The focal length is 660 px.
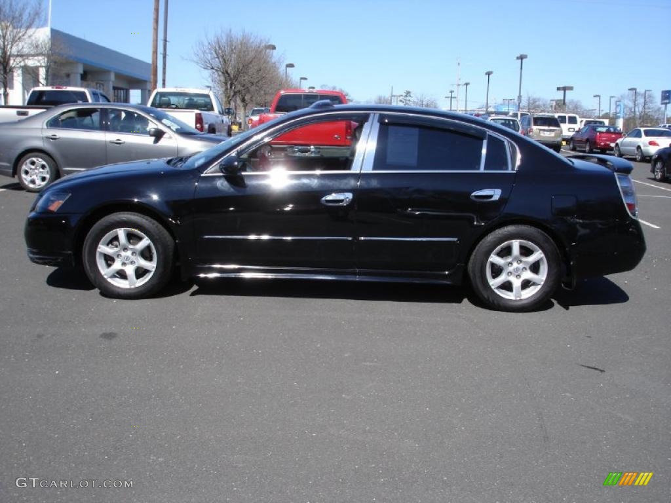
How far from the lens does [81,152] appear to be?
432 inches

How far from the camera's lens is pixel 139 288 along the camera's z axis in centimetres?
552

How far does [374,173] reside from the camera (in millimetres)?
5367

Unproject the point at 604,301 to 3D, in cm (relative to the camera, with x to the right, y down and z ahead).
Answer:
(244, 45, 600)

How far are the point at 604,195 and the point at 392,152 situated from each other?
1.79 m

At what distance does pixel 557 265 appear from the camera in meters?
5.45

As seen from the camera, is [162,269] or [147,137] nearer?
[162,269]

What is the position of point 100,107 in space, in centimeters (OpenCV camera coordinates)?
(-390, -239, 1098)

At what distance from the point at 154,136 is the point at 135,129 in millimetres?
626

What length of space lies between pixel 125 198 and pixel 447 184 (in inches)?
103

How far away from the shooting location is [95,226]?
17.9 feet

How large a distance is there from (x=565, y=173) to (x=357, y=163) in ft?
5.66

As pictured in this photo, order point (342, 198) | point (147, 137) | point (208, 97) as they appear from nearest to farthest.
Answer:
1. point (342, 198)
2. point (147, 137)
3. point (208, 97)

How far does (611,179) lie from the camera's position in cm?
553

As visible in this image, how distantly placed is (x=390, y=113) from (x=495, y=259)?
58.4 inches

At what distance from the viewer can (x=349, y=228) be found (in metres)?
5.36

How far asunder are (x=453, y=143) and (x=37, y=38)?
109 ft

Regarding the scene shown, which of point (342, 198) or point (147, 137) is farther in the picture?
point (147, 137)

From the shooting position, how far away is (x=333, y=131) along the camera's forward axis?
20.0 ft

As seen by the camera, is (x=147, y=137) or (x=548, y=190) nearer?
(x=548, y=190)

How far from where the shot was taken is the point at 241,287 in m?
6.02

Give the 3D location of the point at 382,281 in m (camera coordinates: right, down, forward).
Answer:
(0.39, 0.25, 5.49)

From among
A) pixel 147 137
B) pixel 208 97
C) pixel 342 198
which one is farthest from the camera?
pixel 208 97
